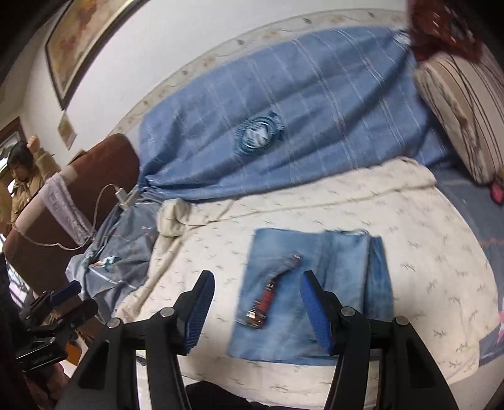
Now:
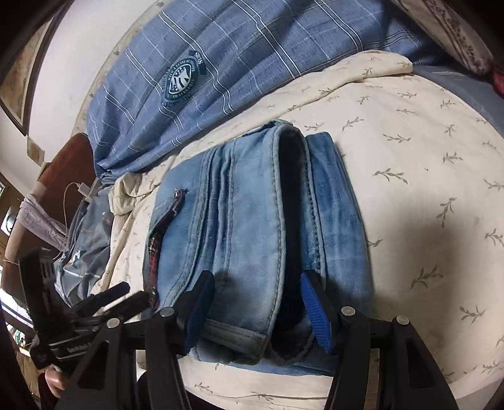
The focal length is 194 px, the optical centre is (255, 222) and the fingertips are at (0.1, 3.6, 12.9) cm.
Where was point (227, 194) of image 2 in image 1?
[335, 267]
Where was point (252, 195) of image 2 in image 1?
[348, 269]
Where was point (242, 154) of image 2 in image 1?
[347, 247]
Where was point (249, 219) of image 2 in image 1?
[345, 283]
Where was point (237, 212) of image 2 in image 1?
[338, 276]
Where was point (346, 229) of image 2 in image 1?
[386, 291]
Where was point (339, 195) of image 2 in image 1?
[385, 274]
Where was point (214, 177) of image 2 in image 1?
[325, 254]
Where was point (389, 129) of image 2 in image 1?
[411, 237]
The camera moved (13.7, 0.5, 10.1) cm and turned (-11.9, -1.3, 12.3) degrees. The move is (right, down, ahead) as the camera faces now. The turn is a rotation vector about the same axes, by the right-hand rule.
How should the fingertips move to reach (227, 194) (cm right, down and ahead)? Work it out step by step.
Match in image 1: (335, 267)
Lens distortion: too large to triangulate
Depth by eye ≈ 14.9 cm
Right of the camera = (x - centre x) · depth / focal length = (227 - 255) · 14.9 / 194 = -2.2 cm
Down from the camera = (y - centre y) · depth / focal length = (194 - 222) · 14.9 / 194 = -2.2 cm
From the fingertips = (right, down, depth) - fingertips = (-2.2, -2.2, 14.9) - (0.1, 3.6, 12.9) = (-2.3, -5.8, 2.0) cm
Would the fingertips close on that exact spot? no
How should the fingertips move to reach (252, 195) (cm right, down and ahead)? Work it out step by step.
Match in image 1: (348, 269)
Lens distortion: too large to triangulate
Depth by eye ≈ 13.5 cm
Right of the camera = (x - centre x) · depth / focal length = (252 - 255) · 13.5 / 194 = -0.2 cm
Down from the camera = (y - centre y) · depth / focal length = (195 - 222) · 13.5 / 194 = -1.9 cm
From the fingertips = (right, down, depth) - fingertips = (-0.2, -1.9, 13.5) - (0.1, 3.6, 12.9) = (-0.3, -5.5, 0.6) cm
Would the fingertips close on that exact spot? no
